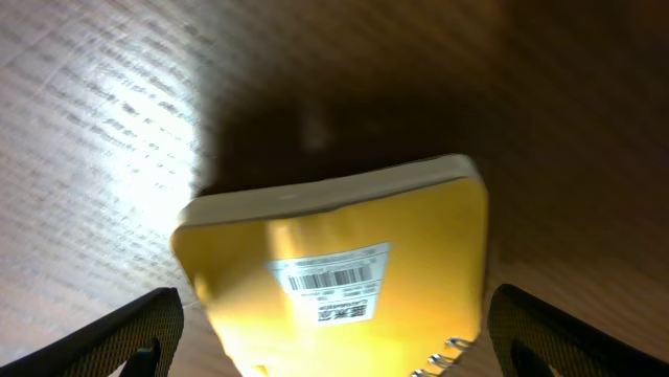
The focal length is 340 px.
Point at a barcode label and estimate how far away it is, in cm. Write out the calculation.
Position in the image: (356, 275)
Edge pixels: (291, 284), (370, 272)
Apparent size = √((370 − 291)² + (284 − 272)²) = 80 px
True size ≈ 2.0 cm
Depth = focal length × true size ÷ apparent size = 340 × 2.0 ÷ 80 = 8.5 cm
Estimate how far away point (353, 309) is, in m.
0.090
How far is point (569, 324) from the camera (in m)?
0.067
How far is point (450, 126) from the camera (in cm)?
8.5
